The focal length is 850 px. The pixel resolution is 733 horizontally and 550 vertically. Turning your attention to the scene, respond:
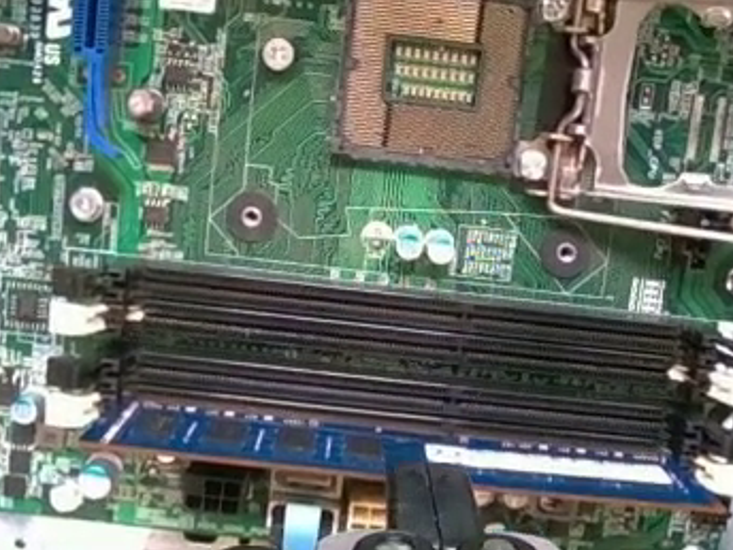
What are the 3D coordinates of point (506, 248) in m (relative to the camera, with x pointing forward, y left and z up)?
(0.201, -0.033, 0.006)

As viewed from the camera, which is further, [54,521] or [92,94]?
[54,521]

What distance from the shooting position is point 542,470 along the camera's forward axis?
183mm

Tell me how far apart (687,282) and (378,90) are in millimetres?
87

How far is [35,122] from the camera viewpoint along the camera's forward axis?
19.6cm

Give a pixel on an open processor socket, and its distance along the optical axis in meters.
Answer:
(429, 65), 0.193 meters

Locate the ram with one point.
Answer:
[237, 438]

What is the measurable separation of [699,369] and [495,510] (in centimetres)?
5.8

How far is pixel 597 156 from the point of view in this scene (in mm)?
191

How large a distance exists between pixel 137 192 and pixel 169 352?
0.126ft

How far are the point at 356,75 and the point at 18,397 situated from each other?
11.3cm

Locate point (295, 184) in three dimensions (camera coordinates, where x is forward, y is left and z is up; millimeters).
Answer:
(198, 17, 21)

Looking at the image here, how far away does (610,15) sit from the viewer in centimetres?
18.8

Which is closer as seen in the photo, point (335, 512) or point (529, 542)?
point (529, 542)

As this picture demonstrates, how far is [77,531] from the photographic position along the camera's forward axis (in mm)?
224

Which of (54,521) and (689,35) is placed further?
(54,521)

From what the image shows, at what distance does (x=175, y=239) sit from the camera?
200mm

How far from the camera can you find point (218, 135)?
0.197 m

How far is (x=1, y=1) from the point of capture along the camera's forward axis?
192 millimetres
